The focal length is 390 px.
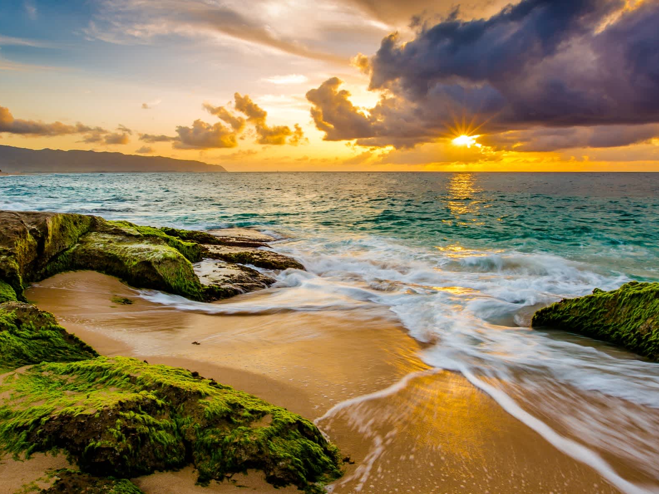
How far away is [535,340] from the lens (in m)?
5.52

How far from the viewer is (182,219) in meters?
19.7

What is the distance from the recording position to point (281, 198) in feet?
124

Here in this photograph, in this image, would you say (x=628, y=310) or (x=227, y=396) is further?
(x=628, y=310)

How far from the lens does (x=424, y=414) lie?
3.28 m

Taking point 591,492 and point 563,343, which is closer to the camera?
point 591,492

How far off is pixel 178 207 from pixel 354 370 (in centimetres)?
2462

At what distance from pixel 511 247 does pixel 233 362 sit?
13068 millimetres

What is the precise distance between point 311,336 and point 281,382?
61.9 inches

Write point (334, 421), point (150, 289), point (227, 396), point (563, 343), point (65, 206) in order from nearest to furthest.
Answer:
point (227, 396), point (334, 421), point (563, 343), point (150, 289), point (65, 206)

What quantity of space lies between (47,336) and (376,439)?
9.03ft

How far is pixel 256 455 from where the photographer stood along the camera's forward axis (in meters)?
2.20

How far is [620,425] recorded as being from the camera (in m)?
3.57

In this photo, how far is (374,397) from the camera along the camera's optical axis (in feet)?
11.3

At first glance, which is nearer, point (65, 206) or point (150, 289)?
point (150, 289)

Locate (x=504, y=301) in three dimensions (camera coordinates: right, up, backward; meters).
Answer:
(3.37, -1.05, -7.59)

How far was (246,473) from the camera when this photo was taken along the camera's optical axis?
7.07 feet

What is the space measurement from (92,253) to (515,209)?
1169 inches

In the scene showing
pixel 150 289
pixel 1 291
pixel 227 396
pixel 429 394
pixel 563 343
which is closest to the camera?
pixel 227 396

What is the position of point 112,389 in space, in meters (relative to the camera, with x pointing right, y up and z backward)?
(-1.33, -0.88, -2.41)

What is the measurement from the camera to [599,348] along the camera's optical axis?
517 centimetres

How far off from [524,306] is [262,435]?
21.1ft

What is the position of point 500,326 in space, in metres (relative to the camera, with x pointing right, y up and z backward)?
(2.71, -1.26, -6.25)
